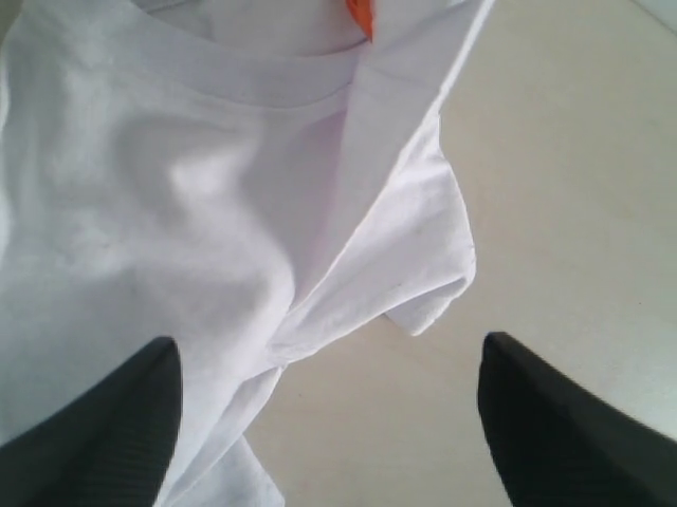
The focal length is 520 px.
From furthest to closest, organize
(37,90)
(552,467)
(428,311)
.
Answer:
(428,311) > (37,90) > (552,467)

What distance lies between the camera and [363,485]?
0.290 metres

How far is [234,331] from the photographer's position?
10.08 inches

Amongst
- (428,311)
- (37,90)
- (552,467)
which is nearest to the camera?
(552,467)

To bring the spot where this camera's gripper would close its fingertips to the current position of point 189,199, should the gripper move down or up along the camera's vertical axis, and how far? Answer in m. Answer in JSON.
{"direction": "up", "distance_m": 0.047}

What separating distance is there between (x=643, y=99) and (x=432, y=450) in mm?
245

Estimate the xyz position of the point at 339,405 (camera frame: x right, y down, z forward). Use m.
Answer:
(0.001, 0.093, 0.281)

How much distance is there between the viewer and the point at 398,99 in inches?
10.79

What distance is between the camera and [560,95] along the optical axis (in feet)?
0.990

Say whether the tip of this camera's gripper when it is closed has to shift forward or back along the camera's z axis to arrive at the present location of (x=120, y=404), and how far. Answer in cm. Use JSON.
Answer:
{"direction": "back", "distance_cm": 3.3}

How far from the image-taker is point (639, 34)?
12.32 inches

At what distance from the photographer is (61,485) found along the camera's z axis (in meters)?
0.066

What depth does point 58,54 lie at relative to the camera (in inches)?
8.95

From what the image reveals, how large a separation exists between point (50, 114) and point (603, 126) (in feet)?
0.968

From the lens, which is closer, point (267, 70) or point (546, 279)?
point (267, 70)

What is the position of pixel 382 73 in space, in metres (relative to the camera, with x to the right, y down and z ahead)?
(0.023, -0.082, 0.270)

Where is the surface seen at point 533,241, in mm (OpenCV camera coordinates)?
(115, 6, 307)

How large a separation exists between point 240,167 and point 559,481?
20.2 cm

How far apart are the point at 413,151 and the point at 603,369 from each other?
18.9 cm

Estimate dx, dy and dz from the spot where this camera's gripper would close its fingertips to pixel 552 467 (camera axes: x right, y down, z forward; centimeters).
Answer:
(3.6, 0.7, -3.3)

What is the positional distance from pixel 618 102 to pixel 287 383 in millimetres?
252

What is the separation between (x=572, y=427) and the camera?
0.079 metres

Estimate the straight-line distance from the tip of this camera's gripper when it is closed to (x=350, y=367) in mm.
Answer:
166

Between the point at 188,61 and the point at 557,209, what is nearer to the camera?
the point at 188,61

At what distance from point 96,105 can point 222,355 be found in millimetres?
128

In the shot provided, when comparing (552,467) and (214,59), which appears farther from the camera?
(214,59)

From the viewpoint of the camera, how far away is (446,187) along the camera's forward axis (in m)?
0.287
